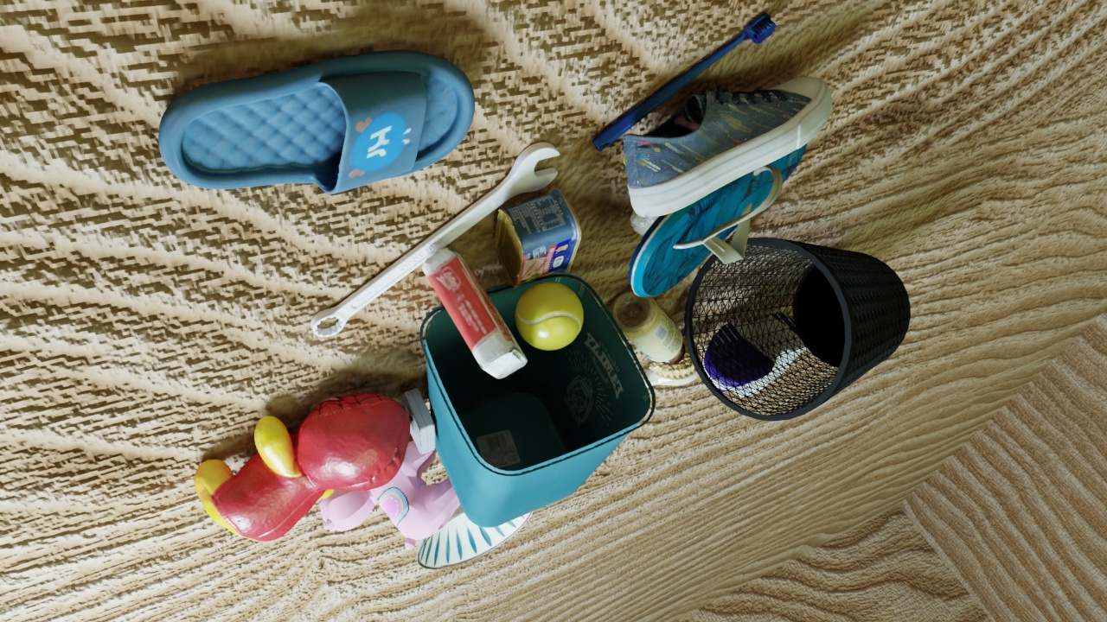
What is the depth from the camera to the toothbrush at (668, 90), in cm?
70.3
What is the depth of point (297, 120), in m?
0.515
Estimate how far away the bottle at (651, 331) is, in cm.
98.5
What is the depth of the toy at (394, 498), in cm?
93.3
